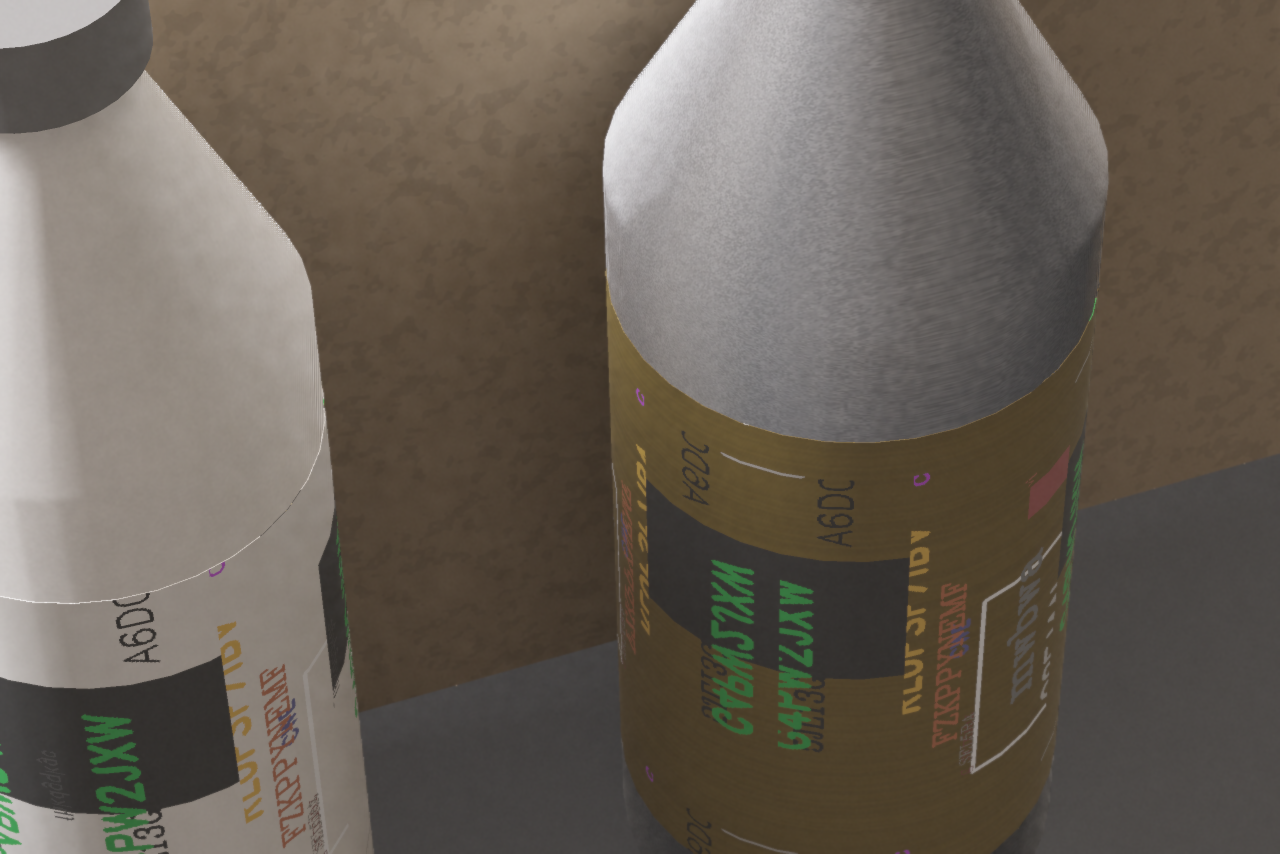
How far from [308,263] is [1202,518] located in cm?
17.5

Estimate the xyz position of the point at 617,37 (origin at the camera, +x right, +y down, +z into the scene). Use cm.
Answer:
(-0.3, -5.4, 54.3)

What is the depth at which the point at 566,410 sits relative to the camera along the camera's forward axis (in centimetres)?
59.3

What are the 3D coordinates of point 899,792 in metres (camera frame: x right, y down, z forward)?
(0.037, 0.052, 0.563)

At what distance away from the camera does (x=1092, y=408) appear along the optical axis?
635mm

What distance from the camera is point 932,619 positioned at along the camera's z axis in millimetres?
537

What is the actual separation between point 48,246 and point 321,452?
5.9cm

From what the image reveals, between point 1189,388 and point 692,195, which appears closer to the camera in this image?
point 692,195

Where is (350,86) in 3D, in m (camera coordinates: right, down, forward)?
(-0.039, -0.046, 0.532)

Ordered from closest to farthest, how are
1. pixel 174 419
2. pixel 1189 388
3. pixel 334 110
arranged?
pixel 174 419 → pixel 334 110 → pixel 1189 388

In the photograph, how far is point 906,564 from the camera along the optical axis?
52.7cm

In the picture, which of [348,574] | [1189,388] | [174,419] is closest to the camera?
[174,419]

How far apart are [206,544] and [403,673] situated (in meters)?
0.136

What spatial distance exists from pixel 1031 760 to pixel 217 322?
162mm

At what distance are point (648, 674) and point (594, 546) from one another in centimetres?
5.2

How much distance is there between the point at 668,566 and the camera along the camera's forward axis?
0.544 meters

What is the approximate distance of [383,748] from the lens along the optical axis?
62.1 cm

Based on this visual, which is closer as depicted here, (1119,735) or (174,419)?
(174,419)

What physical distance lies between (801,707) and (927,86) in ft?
0.341

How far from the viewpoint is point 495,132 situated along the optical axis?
1.796 ft

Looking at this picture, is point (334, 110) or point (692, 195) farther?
point (334, 110)

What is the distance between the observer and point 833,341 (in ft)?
1.625

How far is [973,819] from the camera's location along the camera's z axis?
576 millimetres
